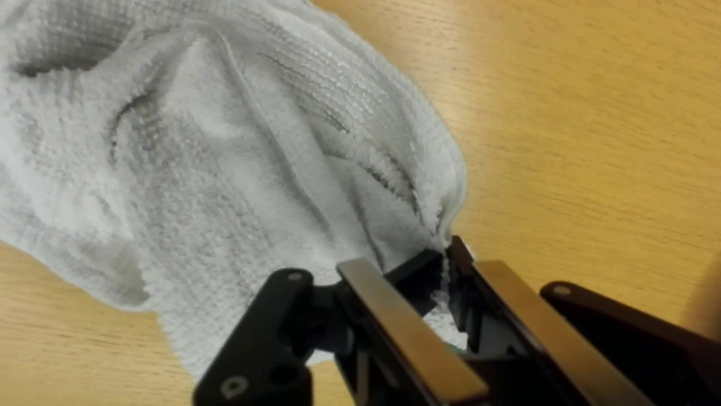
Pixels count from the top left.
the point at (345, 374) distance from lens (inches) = 4.7
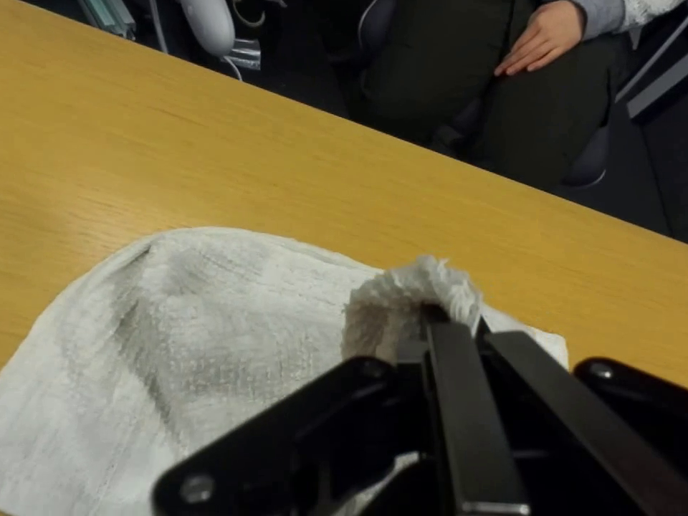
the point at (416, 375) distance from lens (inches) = 4.9
